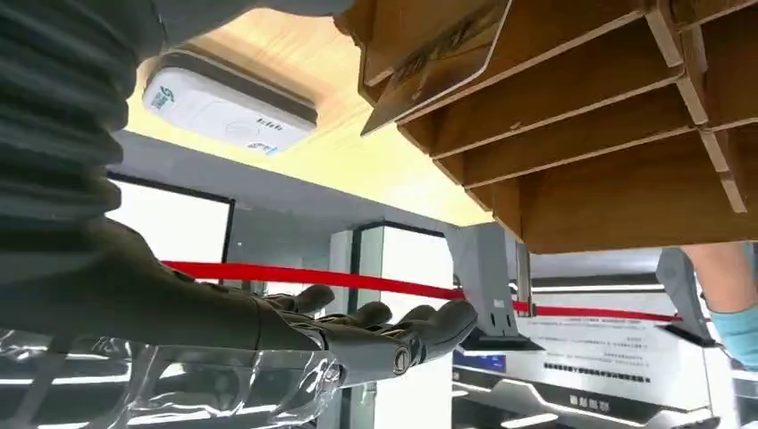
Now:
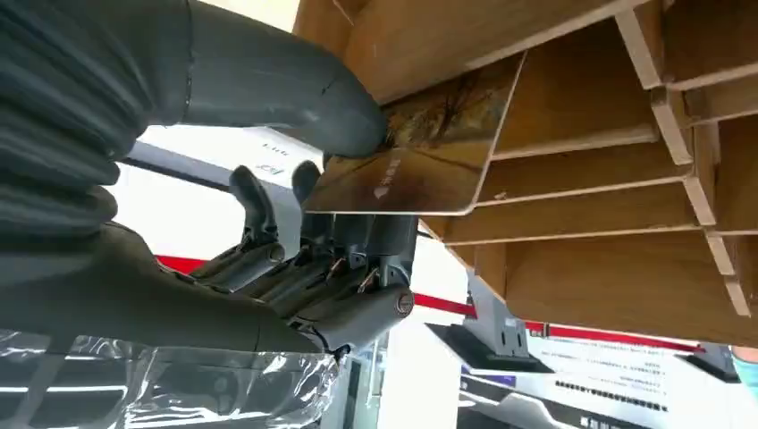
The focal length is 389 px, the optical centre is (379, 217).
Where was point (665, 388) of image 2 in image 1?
[647, 360]
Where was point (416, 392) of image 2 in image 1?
[410, 385]
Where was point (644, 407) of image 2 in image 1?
[629, 381]
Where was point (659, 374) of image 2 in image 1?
[641, 348]
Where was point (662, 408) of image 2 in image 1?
[646, 380]
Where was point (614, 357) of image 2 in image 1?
[598, 335]
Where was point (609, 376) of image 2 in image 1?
[594, 354]
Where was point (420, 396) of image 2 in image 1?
[414, 388]
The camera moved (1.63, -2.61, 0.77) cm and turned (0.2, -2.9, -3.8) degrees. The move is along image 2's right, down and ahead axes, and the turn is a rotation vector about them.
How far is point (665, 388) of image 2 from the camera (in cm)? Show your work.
In image 1: (647, 360)
Lens distortion: small
Corrected for the turn = (647, 360) rotated by (-0.2, 2.9, 3.8) degrees = (667, 386)
Disparity in x = 667 − 665 = 2 px, too small to triangulate
Depth by eye ≈ 534.4 cm
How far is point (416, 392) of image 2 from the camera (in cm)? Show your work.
In image 1: (410, 385)
Lens distortion: small
Corrected for the turn = (410, 385) rotated by (-0.2, 2.9, 3.8) degrees = (419, 390)
Disparity in x = 419 − 416 = 3 px, too small to triangulate
Depth by eye ≈ 344.2 cm
